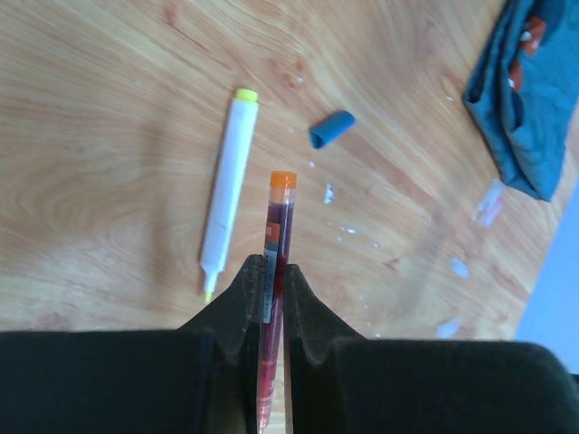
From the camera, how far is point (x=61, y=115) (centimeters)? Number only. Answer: 14.5
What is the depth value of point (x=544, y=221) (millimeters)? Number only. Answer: 639
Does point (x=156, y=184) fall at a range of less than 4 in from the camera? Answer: no
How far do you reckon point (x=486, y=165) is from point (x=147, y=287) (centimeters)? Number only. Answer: 37.7
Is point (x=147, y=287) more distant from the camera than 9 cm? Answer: yes
